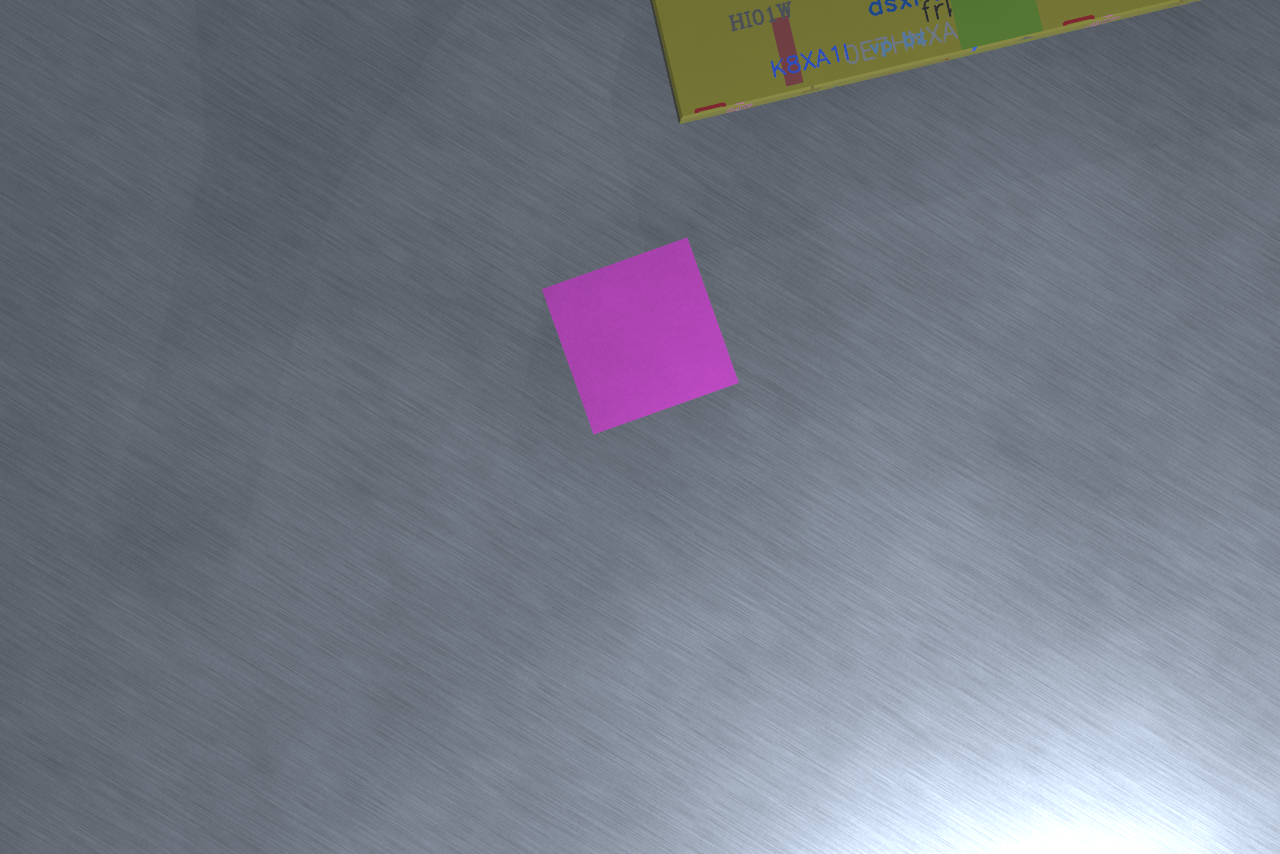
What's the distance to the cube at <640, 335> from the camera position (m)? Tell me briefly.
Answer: Close to 1.038 m.
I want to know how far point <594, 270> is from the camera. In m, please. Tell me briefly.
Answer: Close to 1.037 m.
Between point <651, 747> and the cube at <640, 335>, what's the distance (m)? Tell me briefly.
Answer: roughly 0.124 m
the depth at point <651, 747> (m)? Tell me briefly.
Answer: I'd estimate 1.085 m.
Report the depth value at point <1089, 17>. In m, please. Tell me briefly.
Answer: It's 1.043 m away.
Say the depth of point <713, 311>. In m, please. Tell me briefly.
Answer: Approximately 1.038 m.
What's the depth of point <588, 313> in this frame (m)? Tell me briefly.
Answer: 1.038 m or so.
